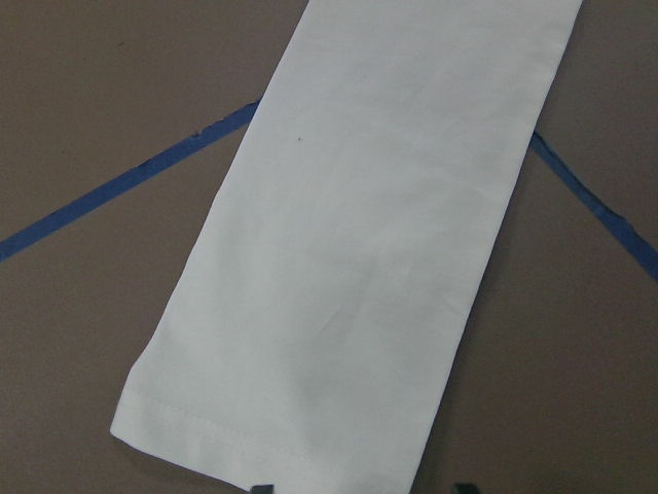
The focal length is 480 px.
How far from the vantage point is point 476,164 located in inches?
8.66

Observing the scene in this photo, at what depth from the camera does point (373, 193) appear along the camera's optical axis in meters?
0.218

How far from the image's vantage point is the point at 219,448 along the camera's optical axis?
18.7 centimetres

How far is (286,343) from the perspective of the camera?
19.9 cm

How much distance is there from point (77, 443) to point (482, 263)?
0.597ft

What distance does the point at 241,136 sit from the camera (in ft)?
0.778

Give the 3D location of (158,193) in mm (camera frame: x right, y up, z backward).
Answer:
(-81, 27, -228)

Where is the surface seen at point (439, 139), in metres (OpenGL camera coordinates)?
(0.052, 0.052, -0.225)

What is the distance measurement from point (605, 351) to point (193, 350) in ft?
0.549

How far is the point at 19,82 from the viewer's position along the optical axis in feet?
0.842

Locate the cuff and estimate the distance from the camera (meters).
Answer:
(256, 432), 0.188 meters

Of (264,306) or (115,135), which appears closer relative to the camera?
(264,306)

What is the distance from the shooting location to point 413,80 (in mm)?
236

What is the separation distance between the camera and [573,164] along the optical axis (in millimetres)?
219

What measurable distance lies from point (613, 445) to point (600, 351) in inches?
1.37

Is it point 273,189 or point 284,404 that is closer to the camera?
point 284,404

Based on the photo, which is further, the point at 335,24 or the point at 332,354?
the point at 335,24

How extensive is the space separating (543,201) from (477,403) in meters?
0.094
